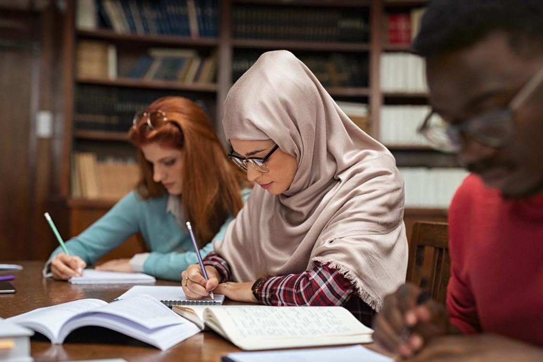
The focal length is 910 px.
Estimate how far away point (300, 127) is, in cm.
174.2
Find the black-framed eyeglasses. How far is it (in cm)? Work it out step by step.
Location: (252, 160)
Opposite edges: (228, 157), (265, 160)
Size in pixels = √((265 − 228)² + (160 − 157)²) = 37 px
Actual size ≈ 7.4 cm
Distance from the camera = focal length × actual size / size in pixels = 910 × 7.4 / 37 = 182.0 cm
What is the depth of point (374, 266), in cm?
161.5
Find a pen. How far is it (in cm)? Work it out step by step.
Location: (198, 255)
Opposite edges: (187, 221), (213, 299)
Size in pixels = √((213 − 187)² + (299 − 221)²) = 82 px
Actual size ≈ 16.2 cm
Distance from the camera = focal length × actual size / size in pixels = 910 × 16.2 / 82 = 179.8 cm
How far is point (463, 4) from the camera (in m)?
1.154
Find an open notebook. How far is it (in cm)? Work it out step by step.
Location: (278, 325)
Opposite edges: (173, 309), (371, 331)
Size in pixels = √((371 − 173)² + (331 − 309)²) = 199 px
Actual size ≈ 30.9 cm
Distance from the camera = focal length × actual size / size in pixels = 910 × 30.9 / 199 = 141.3 cm
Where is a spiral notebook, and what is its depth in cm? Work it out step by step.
Location: (170, 295)
Opposite edges: (118, 296), (222, 302)
Size in pixels = √((222 − 118)² + (302 − 296)²) = 104 px
Actual size ≈ 20.1 cm
Distance from the camera = focal length × actual size / size in pixels = 910 × 20.1 / 104 = 175.9 cm
